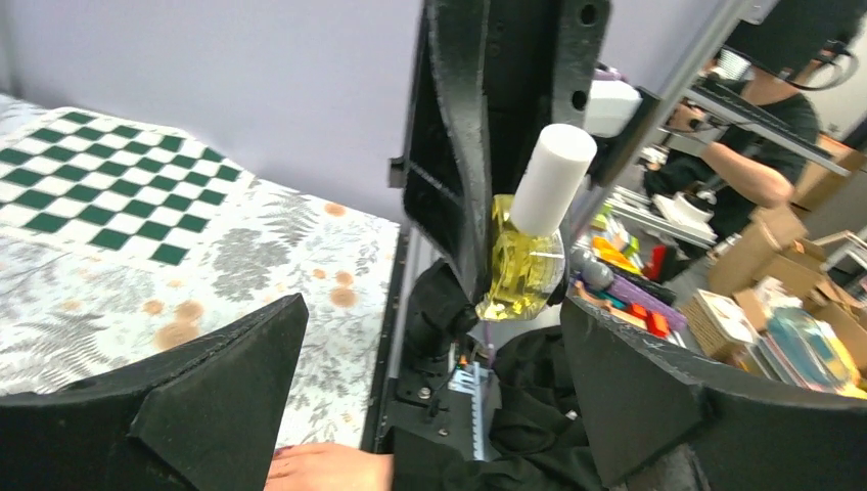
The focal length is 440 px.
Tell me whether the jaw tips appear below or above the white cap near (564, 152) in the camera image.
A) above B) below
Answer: B
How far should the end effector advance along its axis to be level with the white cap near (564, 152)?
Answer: 1.1 cm
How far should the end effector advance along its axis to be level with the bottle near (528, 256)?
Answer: 0.7 cm
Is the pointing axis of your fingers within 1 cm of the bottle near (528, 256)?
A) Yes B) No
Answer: B
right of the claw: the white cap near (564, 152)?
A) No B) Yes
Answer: B
